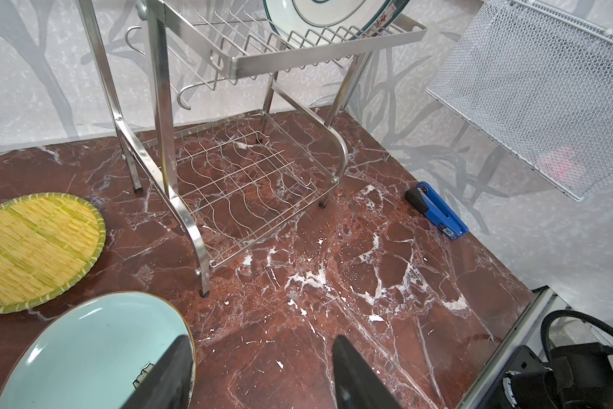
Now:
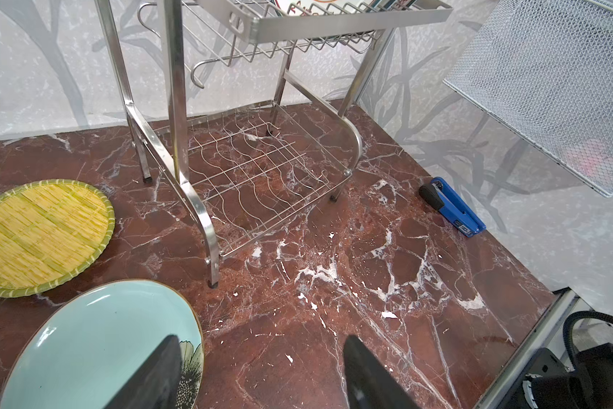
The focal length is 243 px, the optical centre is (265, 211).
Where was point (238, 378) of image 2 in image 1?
[229, 385]
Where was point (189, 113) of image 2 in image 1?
[179, 123]
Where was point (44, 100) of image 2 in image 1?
[33, 112]
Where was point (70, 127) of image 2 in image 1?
[60, 139]
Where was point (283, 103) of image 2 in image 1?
[273, 110]
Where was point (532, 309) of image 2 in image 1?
[513, 308]
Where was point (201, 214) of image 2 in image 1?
[190, 227]
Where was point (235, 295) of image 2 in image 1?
[227, 303]
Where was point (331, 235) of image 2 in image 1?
[320, 241]
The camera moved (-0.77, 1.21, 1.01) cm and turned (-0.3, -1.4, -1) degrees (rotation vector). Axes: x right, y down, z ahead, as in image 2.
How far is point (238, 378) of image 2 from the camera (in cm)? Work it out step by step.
Same point in image 1: (229, 385)
Lens distortion: small, but non-square pixels can throw off triangulation
Depth by eye ≈ 31.8 cm
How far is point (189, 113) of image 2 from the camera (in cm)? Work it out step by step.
Same point in image 1: (179, 123)
Lens distortion: small
With the camera's turn undone = (179, 123) rotated by (0.3, 1.4, 1) degrees = (187, 121)
Parallax in y = 121 - 113 = 8 px, too small to triangulate
Depth by eye ≈ 61.9 cm
